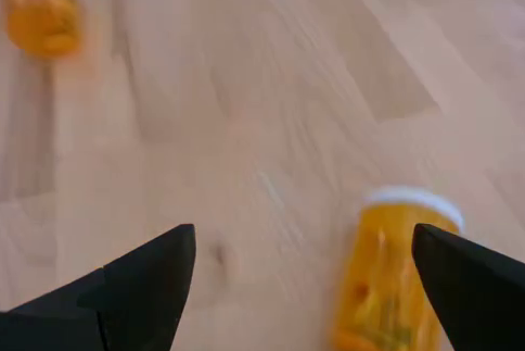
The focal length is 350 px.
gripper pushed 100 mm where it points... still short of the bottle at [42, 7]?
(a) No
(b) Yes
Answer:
(b) Yes
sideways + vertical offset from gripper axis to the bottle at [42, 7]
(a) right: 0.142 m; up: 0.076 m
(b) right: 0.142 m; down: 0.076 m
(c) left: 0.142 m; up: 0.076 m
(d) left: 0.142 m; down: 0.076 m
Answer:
(c) left: 0.142 m; up: 0.076 m
